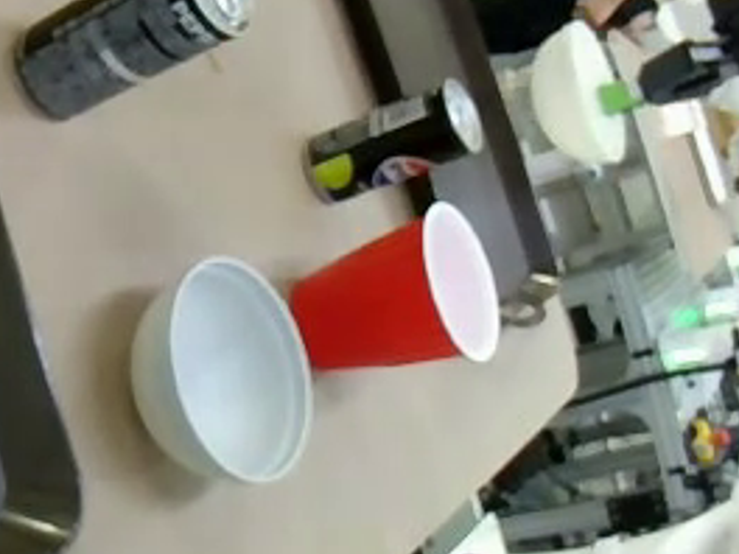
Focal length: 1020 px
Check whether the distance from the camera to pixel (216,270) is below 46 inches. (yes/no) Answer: yes
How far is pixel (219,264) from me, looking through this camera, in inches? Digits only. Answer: 19.9
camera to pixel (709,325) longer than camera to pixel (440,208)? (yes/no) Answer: yes
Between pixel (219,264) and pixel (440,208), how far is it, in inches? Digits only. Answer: 5.6
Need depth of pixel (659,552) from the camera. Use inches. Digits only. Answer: 38.1
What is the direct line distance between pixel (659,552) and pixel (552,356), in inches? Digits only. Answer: 9.8
